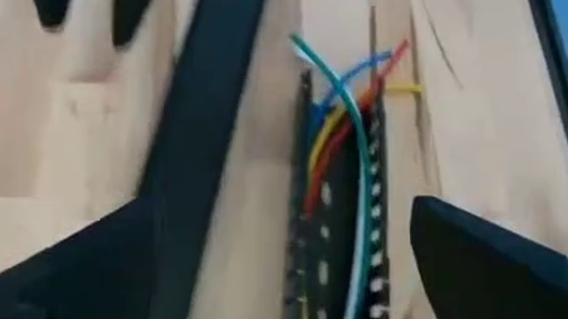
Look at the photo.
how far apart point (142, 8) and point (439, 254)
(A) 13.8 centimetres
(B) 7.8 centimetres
A

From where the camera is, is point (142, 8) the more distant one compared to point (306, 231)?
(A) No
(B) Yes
A

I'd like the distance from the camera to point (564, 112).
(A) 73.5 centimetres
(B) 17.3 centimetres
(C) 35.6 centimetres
C

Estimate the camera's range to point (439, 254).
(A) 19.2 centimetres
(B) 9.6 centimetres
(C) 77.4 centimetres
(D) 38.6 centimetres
B

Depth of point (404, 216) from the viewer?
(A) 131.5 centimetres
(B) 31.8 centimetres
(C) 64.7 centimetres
B

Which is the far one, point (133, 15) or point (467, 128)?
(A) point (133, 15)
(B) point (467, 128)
B

